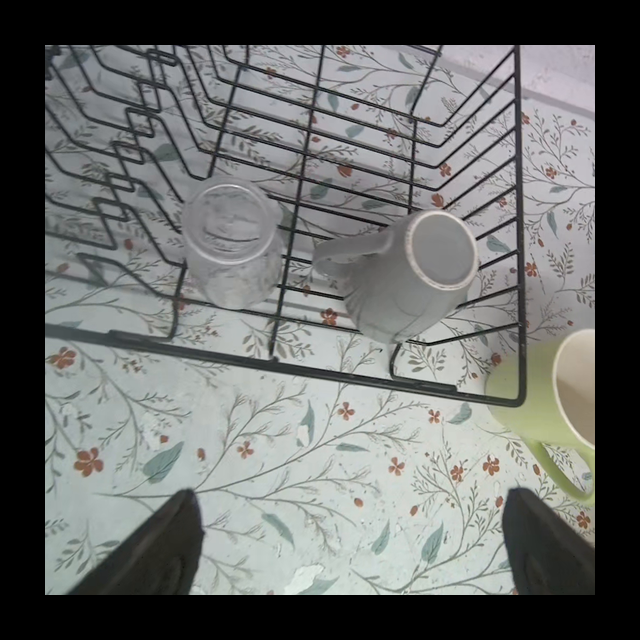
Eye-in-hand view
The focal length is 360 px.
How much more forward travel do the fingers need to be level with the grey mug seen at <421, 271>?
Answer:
14.4 centimetres
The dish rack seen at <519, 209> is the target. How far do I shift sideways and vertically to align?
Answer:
right: 12.3 centimetres / up: 2.8 centimetres
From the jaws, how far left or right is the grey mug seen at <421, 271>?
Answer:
right: 4.2 centimetres
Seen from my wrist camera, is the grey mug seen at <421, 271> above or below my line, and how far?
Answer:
up: 0.6 centimetres
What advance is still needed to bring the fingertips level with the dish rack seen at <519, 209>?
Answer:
20.4 centimetres
